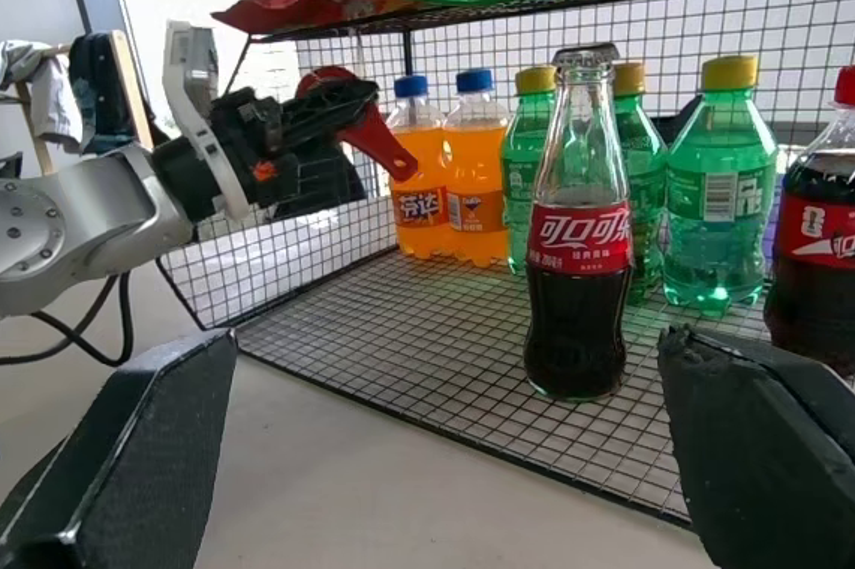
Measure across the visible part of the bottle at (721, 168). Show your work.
Actual size ≈ 15.6 cm
Edge pixels: (706, 313), (733, 57)
Apparent size = √((733 - 706)² + (313 - 57)²) = 257 px
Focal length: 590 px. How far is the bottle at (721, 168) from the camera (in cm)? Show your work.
Depth = focal length · actual size / apparent size = 590 · 15.6 / 257 = 35.8 cm
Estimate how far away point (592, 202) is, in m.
0.290
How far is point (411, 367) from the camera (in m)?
0.378
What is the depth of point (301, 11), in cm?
35.7
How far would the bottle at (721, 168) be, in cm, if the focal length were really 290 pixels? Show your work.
Depth = focal length · actual size / apparent size = 290 · 15.6 / 257 = 17.6 cm
